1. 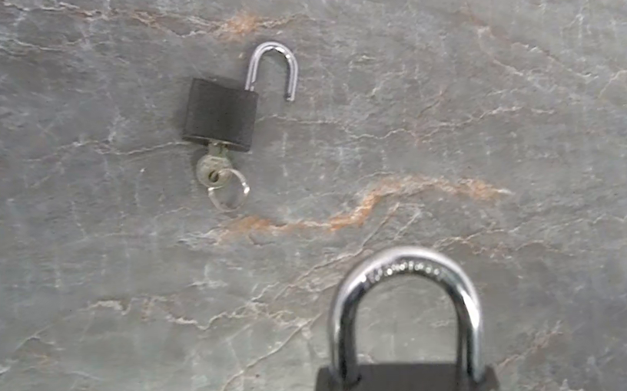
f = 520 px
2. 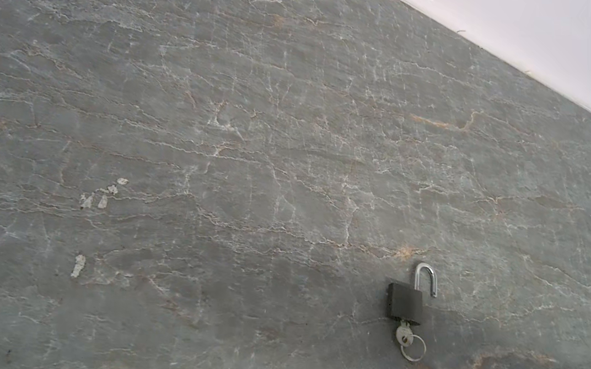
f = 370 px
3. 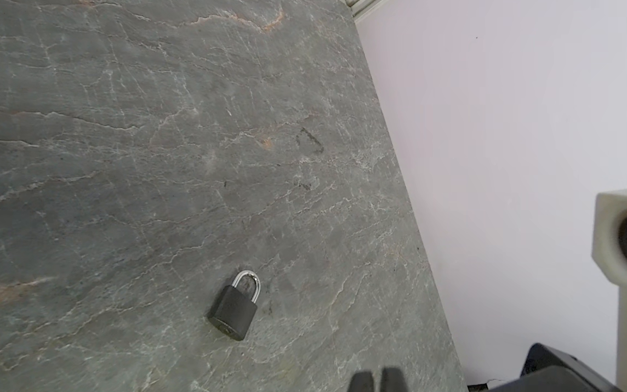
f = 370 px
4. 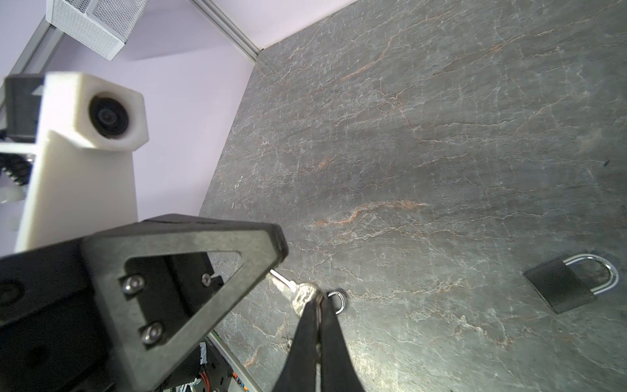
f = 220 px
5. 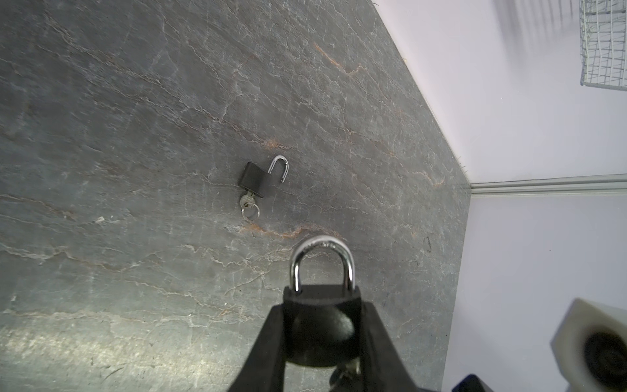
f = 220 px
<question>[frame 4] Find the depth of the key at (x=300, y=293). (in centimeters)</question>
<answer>9.5 centimetres.</answer>
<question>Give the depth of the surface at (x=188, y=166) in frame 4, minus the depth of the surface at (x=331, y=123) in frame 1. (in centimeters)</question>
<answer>37.0 centimetres.</answer>
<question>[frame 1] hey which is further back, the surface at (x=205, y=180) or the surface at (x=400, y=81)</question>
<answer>The surface at (x=400, y=81).</answer>
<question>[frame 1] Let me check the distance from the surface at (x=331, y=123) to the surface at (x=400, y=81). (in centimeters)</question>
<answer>5.2 centimetres.</answer>
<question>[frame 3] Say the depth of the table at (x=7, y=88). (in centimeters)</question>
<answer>26.0 centimetres.</answer>
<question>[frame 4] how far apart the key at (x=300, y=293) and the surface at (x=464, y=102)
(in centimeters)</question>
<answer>29.9 centimetres.</answer>
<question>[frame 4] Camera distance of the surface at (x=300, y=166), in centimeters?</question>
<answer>42.8 centimetres.</answer>
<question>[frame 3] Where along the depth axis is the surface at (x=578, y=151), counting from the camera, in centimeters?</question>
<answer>50.4 centimetres.</answer>
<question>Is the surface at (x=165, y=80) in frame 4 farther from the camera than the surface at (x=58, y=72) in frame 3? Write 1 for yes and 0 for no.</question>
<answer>1</answer>
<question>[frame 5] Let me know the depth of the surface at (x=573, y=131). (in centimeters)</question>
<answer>52.4 centimetres.</answer>
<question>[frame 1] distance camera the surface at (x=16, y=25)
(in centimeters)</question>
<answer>25.4 centimetres.</answer>
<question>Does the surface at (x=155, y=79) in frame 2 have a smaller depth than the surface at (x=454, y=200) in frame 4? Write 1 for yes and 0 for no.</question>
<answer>0</answer>
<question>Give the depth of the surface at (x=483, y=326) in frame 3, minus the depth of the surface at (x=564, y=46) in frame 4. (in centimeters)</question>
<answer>35.1 centimetres.</answer>
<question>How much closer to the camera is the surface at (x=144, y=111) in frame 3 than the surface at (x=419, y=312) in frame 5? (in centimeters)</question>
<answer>18.5 centimetres.</answer>
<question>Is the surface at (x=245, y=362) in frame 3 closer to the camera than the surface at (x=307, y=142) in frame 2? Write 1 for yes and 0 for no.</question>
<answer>1</answer>
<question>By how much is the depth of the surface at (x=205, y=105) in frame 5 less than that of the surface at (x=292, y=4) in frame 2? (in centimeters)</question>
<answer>23.4 centimetres.</answer>
